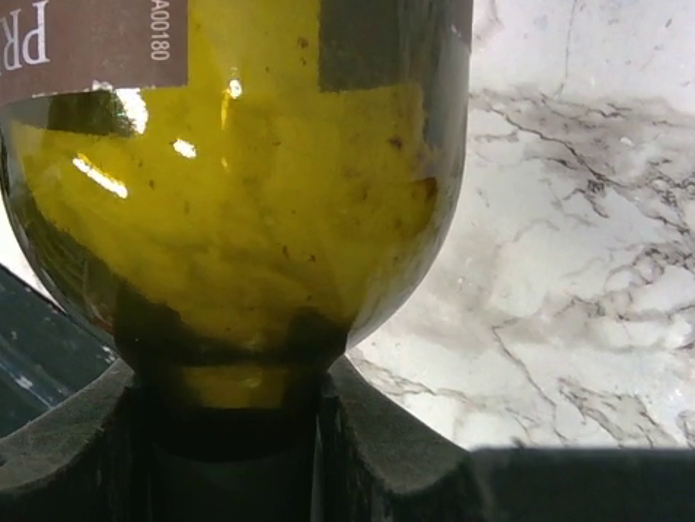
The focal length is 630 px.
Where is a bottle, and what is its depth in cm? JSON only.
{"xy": [229, 51], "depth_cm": 7.9}
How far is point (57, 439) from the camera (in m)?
0.083
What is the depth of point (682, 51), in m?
0.206
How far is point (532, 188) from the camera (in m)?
0.237
